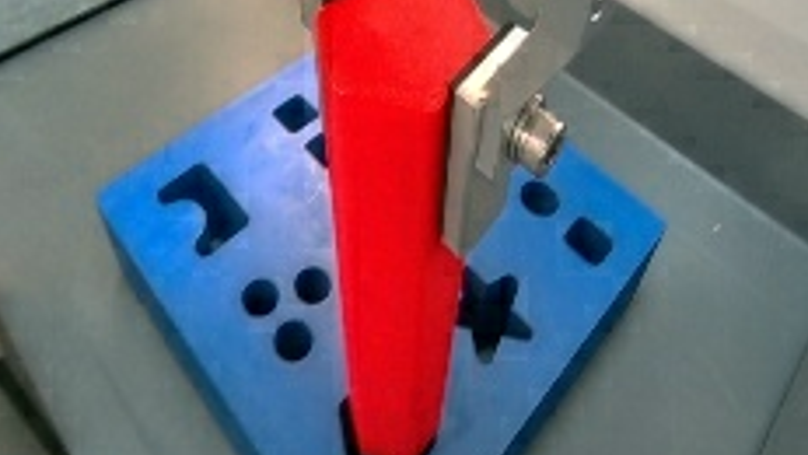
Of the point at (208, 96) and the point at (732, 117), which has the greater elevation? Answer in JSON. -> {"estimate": "point at (732, 117)"}
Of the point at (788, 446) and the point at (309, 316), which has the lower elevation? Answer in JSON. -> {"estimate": "point at (788, 446)"}
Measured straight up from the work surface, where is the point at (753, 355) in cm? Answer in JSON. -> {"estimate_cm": 0.0}
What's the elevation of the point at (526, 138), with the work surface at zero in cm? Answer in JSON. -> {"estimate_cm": 20.0}
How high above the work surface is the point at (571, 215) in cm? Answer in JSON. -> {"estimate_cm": 4.9}
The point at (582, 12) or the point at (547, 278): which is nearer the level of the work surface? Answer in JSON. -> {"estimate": "point at (547, 278)"}
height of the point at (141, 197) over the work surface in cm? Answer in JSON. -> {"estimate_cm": 5.0}
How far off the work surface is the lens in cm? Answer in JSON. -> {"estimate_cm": 26.8}
